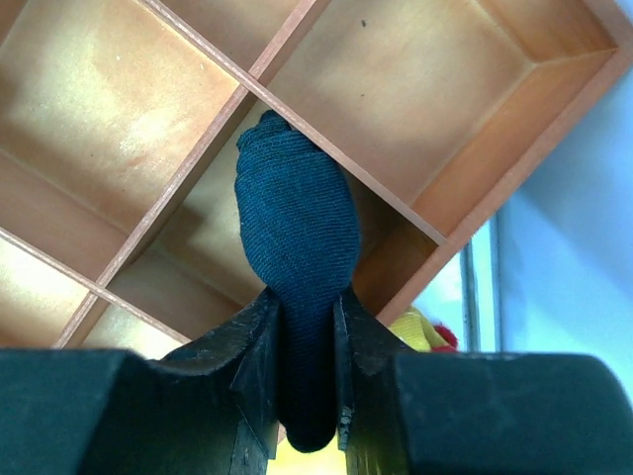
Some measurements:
Depth reading at point (162, 109)? In centimeters, please. No need to be exact.
Answer:
About 15 cm
Compute the norm of the vector from point (502, 25) to point (162, 109). In centimeters, please. No need to be exact.
Answer:
About 14 cm
Need depth of point (3, 301) from the camera. In centimeters, please. No need to be exact.
Answer:
About 17 cm
Report the depth value at point (393, 280). In centimeters, please. No need to be exact.
Answer:
About 15 cm
